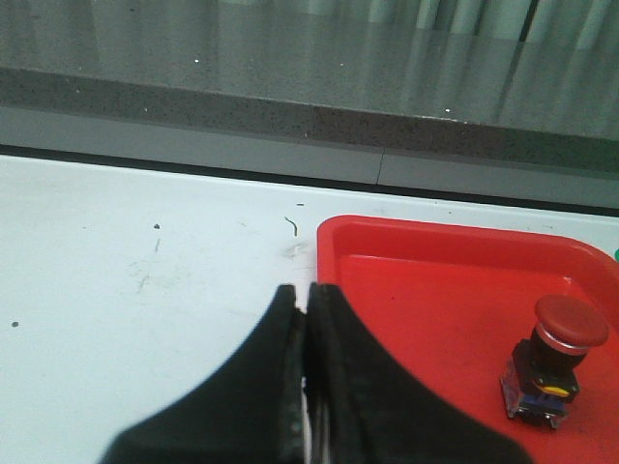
Query: Work out whether the surface at 124,360 or the white table @ 146,271 is the more distant one. Tell me briefly.
Result: It would be the white table @ 146,271.
Query: Work out whether the surface at 587,278 or the surface at 287,335 is the more distant one. Tell me briefly.
Result: It would be the surface at 587,278.
Query: Work out whether the surface at 564,44 or the surface at 381,166 is the more distant one. Tell me briefly.
Result: It would be the surface at 564,44.
Query: Find the real distance, not the image one, between the surface at 587,278 and the surface at 287,335. Tell me briefly.
Result: Around 0.413 m.
Query: Is the surface at 138,169 less than 0.8 m away from where the picture was taken? Reply YES or NO.
Result: YES
